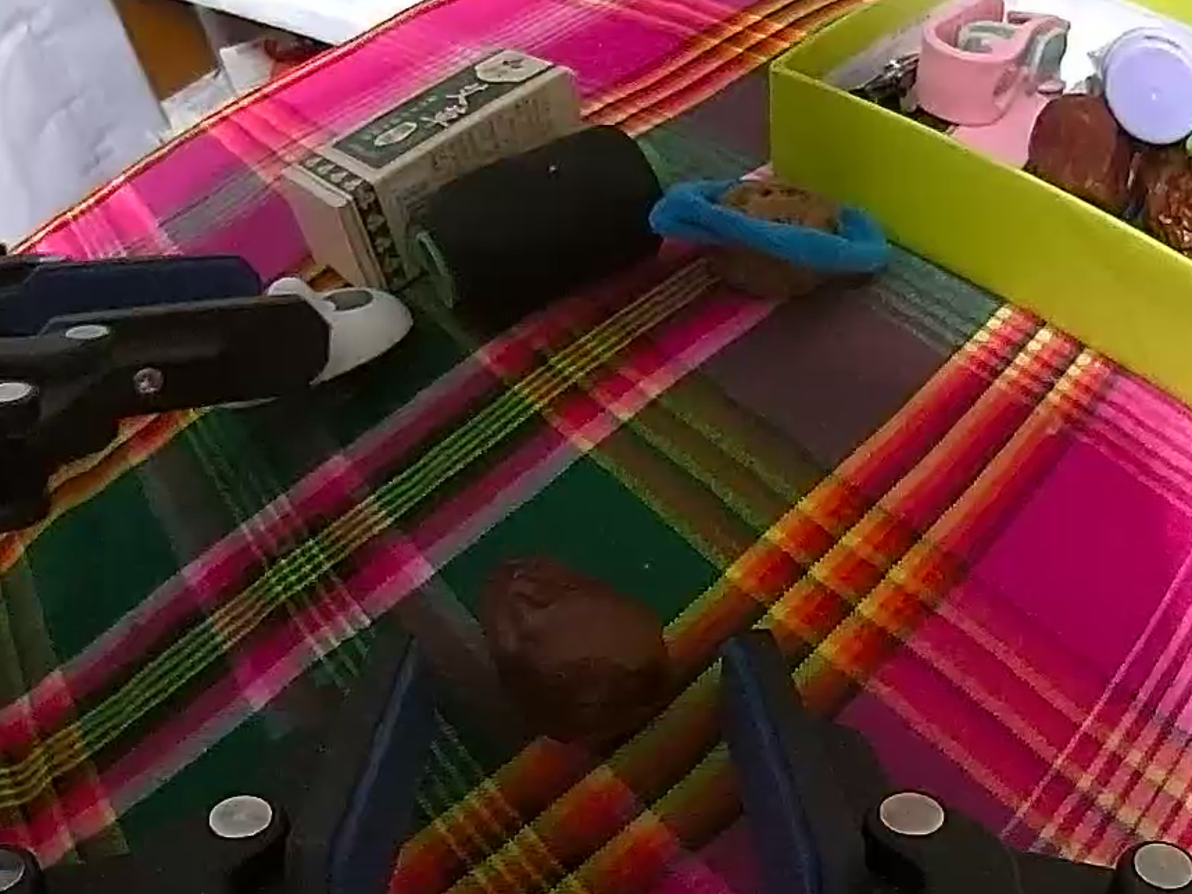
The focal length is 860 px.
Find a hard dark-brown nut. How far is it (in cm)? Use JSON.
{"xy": [580, 655], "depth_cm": 12.0}
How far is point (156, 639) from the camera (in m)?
0.15
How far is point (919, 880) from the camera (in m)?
0.07
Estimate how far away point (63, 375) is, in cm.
11.3
